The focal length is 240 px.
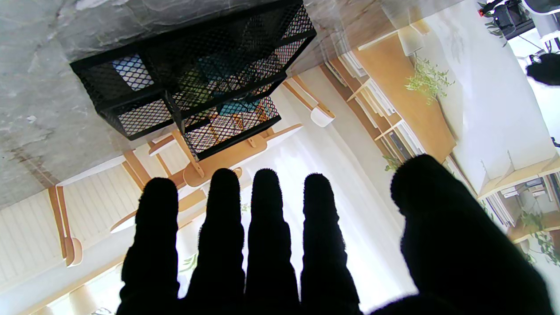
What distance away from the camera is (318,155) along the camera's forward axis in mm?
522

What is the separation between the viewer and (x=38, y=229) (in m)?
0.40

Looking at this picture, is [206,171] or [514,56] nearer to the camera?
[206,171]

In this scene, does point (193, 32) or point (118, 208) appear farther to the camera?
point (118, 208)

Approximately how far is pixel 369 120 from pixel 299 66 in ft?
0.68

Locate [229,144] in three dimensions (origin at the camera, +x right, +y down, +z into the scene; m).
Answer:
(-0.053, -0.014, 0.251)

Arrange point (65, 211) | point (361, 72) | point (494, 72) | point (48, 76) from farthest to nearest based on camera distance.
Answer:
point (494, 72) → point (361, 72) → point (65, 211) → point (48, 76)

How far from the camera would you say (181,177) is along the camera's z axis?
1.523 feet

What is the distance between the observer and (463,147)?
0.67m

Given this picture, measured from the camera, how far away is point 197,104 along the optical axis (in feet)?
0.64

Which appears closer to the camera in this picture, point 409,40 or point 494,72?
point 409,40

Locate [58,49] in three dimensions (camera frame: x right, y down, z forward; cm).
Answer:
(-14.3, -7.0, 15.1)

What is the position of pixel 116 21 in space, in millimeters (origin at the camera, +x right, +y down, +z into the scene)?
(-107, -89, 154)

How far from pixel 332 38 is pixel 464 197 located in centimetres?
44.6

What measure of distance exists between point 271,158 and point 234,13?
1.025 ft

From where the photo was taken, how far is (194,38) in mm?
199

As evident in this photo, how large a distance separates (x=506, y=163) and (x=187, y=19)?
92.0 cm

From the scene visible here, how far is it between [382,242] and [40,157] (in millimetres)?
571

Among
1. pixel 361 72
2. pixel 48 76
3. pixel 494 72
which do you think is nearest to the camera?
pixel 48 76

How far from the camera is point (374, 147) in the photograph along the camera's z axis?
1.829 feet

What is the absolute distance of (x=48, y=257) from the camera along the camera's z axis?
1.295ft

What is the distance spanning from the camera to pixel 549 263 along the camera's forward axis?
0.70m

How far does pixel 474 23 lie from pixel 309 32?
2.788ft
